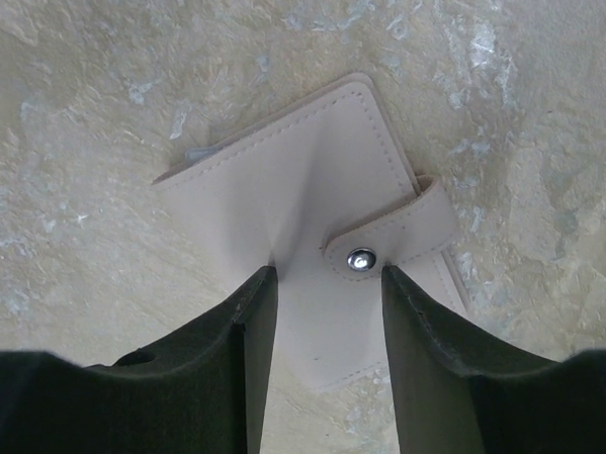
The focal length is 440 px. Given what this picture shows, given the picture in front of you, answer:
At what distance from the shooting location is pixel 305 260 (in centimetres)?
15.1

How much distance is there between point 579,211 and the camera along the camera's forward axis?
6.06 inches

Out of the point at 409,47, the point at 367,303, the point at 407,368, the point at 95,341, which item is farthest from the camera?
the point at 95,341

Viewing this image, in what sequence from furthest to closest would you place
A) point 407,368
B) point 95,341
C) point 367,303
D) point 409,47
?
point 95,341
point 367,303
point 409,47
point 407,368

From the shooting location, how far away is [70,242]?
0.17 m

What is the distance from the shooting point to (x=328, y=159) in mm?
139

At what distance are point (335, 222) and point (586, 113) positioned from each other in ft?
0.30

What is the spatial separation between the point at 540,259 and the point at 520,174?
0.125ft

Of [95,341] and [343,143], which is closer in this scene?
[343,143]

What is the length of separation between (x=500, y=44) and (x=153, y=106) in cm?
11.0

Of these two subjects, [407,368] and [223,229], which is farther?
[223,229]

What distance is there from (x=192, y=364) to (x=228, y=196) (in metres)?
0.08

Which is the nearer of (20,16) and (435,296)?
(20,16)

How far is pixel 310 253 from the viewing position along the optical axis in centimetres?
15.0

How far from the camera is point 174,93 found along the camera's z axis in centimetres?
14.1

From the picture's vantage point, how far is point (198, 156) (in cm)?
14.9

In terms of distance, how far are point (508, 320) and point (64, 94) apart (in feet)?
0.60

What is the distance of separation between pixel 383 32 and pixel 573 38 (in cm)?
5.8

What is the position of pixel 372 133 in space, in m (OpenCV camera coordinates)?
(0.022, -0.029, 0.137)

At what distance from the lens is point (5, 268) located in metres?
0.17

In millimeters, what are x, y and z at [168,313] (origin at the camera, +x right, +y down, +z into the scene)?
(-54, 35, 181)

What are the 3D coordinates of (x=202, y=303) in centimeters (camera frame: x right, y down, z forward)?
(-4.0, 3.1, 17.8)

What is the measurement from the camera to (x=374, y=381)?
195mm
